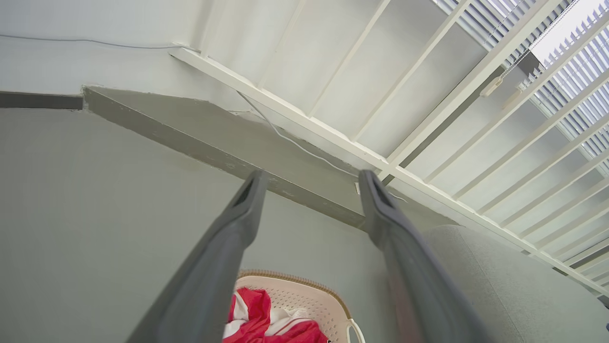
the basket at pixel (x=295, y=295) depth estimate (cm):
51.1
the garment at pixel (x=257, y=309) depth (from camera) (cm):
46.1
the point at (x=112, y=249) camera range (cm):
45.7
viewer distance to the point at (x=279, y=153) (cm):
89.8
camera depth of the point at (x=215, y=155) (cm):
74.2
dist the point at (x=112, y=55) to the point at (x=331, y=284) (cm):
88.1
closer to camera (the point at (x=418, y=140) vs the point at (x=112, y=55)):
point at (x=112, y=55)
